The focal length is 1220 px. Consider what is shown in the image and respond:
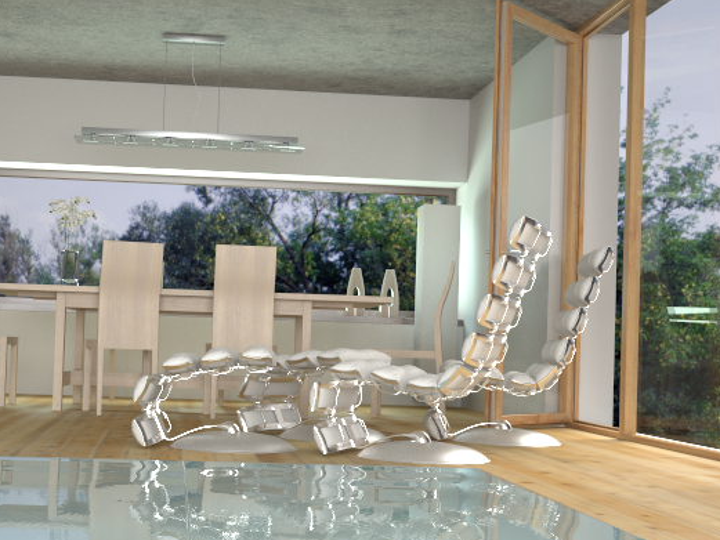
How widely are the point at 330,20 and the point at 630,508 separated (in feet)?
15.2

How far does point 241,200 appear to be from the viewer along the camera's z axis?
394 inches

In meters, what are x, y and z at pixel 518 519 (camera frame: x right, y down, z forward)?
(0.42, 0.66, 3.27)

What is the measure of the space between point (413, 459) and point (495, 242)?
2351 mm

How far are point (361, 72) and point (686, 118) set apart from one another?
340cm

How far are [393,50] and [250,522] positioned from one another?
18.8ft

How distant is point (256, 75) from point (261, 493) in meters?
5.96

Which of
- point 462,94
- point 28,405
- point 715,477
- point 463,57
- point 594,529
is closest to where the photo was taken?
point 594,529

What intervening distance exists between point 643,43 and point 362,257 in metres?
3.93

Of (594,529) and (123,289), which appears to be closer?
(594,529)

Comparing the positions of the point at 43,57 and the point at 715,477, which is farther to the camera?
the point at 43,57

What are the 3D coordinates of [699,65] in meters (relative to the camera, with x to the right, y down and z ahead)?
(1.60, -0.96, 5.93)

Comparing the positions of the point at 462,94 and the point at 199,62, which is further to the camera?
the point at 462,94

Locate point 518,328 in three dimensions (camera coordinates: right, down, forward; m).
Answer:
(0.90, 0.33, 7.07)

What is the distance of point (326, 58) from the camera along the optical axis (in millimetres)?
8583

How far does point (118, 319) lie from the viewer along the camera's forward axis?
7.10 metres

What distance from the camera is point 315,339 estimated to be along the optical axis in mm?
9595

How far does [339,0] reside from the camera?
7.15 metres

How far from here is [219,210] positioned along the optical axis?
997cm

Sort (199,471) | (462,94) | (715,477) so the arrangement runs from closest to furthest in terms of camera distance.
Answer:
(199,471) → (715,477) → (462,94)

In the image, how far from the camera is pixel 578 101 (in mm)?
7660

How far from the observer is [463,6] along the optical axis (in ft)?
23.7

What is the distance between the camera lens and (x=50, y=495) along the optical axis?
3.37m
